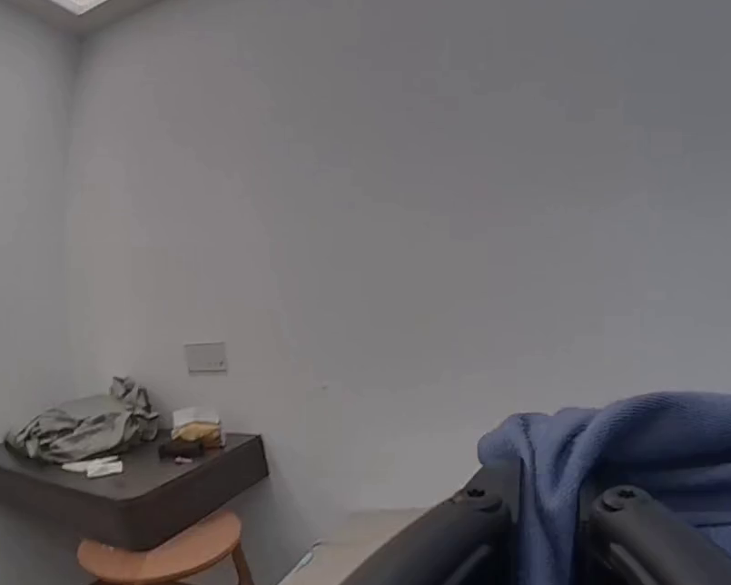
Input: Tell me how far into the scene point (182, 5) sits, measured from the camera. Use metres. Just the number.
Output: 1.787
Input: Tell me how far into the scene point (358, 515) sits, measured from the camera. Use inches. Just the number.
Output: 58.7
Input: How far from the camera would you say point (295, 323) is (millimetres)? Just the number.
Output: 1584
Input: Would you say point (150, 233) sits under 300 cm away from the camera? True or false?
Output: True
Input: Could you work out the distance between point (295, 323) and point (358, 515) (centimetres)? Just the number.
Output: 59.6
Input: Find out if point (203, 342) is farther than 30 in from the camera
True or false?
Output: True
